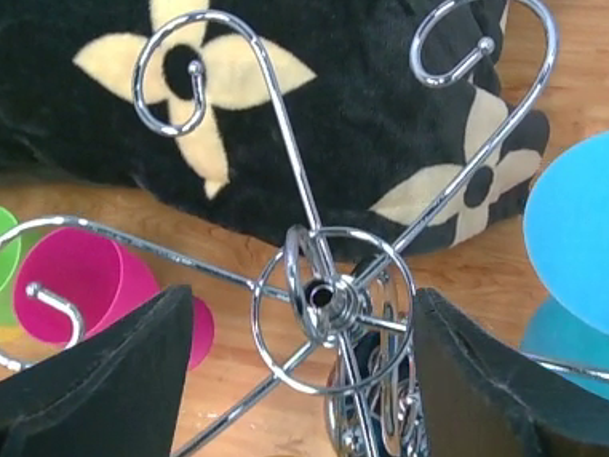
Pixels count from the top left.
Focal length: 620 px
How far is the point at column 47, row 331 from me, looking through this camera? Tell me briefly.
Close to 16.7 inches.
How distant is the point at column 403, row 229 from the point at column 601, row 23? Tell me briefly.
Around 13.3 inches.
What depth would a depth sensor at the camera report for the point at column 601, row 23? Tell me briefly.
I'd say 22.8 inches.
closest to cam between the point at column 403, row 229 and the point at column 568, row 77? Tell me briefly.
It's the point at column 403, row 229.
Please report the distance between the lens and the point at column 171, row 119. Tell me briefly.
Depth: 16.8 inches.
Check whether the point at column 149, row 24 lies at a greater depth than the point at column 167, row 305.
Yes
